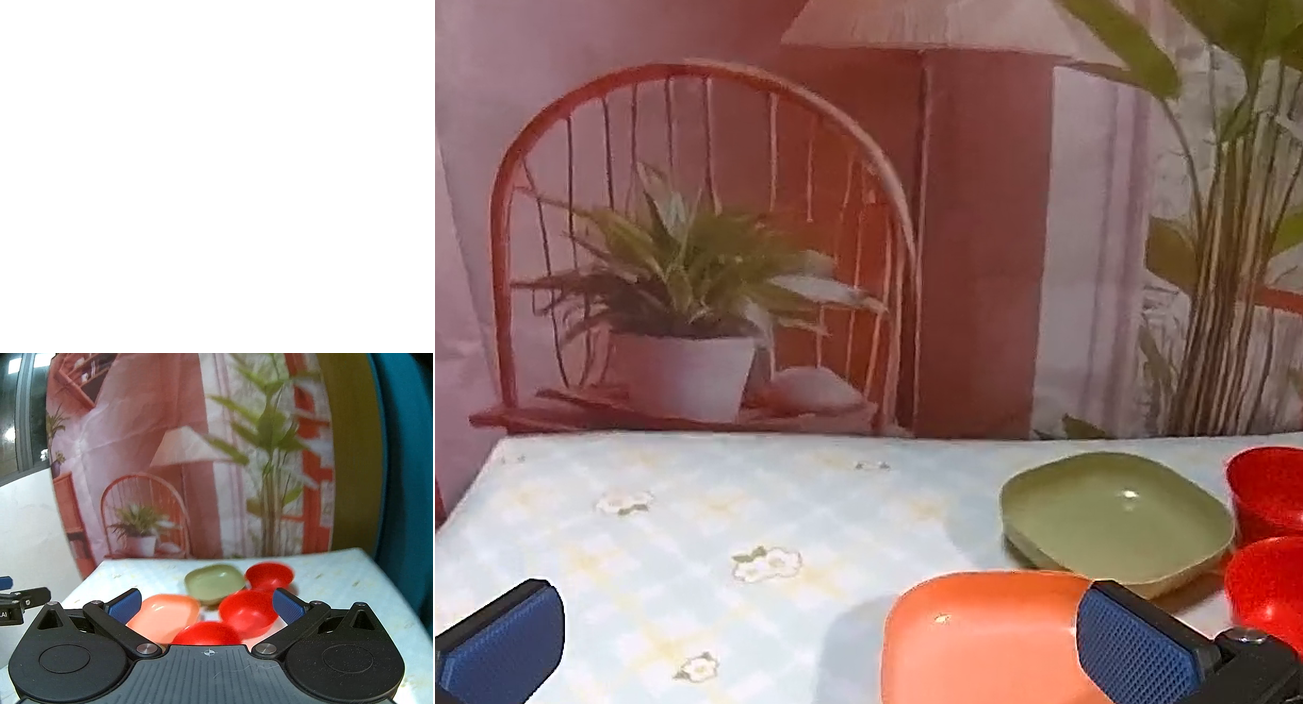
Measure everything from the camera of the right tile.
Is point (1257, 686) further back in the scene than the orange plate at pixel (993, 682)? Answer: No.
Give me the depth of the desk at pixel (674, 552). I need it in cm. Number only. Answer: 51.9
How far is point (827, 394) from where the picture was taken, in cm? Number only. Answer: 75.5
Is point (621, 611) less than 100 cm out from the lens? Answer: Yes.
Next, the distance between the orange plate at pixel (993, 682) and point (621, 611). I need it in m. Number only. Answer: 0.230
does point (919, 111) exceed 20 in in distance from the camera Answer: Yes.
